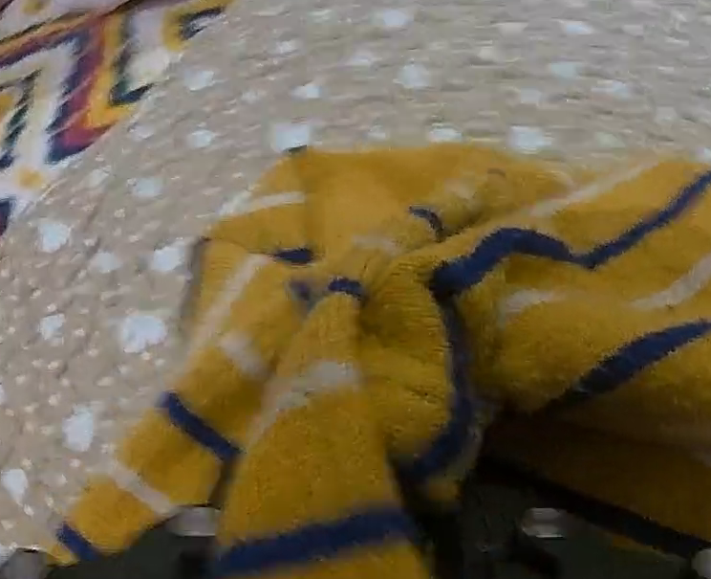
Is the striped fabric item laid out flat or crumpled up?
It is crumpled and bunched up.
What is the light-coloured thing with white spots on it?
It looks like a beige quilt or bedspread.
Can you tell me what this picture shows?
A mustard-yellow knit item with navy and pale stripes lies on a beige, white-spotted cover, with a colourful zigzag-patterned fabric in the top left corner.
Calculate the distance from point [579, 570] to point [469, 391]. Answer in millimetres. Tell me briefly.
roughly 43 millimetres
